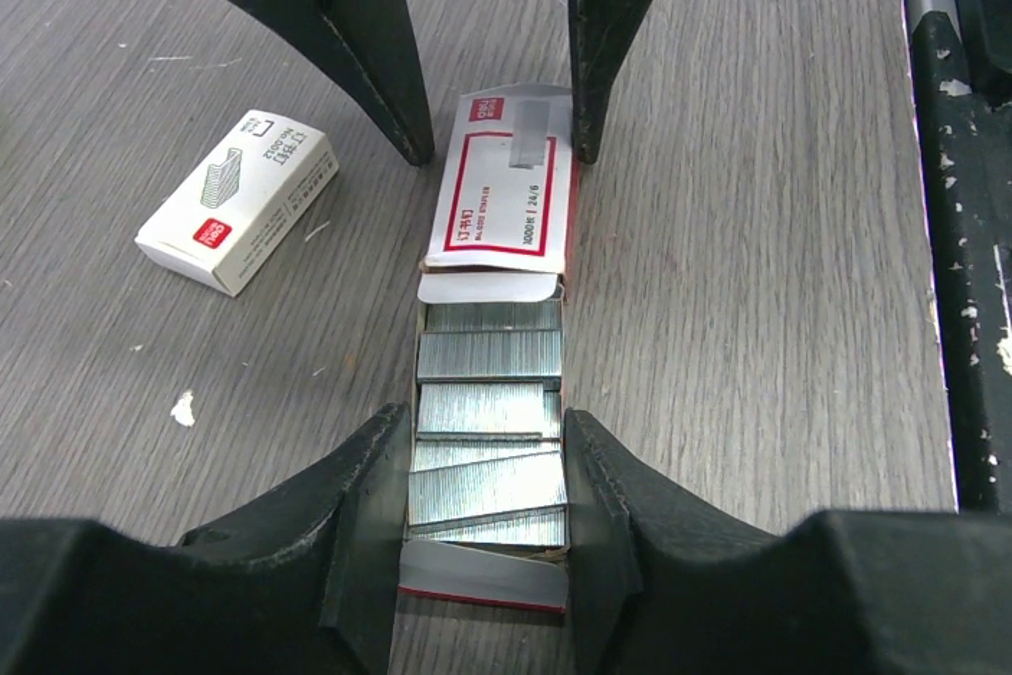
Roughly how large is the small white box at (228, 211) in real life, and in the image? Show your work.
Physical size ~ 5.8 cm
Opposite edges: (180, 272), (300, 123)
Size in pixels = sqrt((300 - 180)**2 + (272 - 123)**2) = 191 px
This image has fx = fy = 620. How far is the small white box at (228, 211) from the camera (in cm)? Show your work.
Depth = focal length * physical size / size in pixels = 620 * 5.8 / 191 = 18.8 cm
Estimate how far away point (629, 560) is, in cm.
7.2
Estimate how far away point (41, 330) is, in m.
0.18
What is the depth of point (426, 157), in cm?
19.4
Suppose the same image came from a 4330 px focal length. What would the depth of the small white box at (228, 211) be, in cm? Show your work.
Depth = focal length * physical size / size in pixels = 4330 * 5.8 / 191 = 131.5 cm
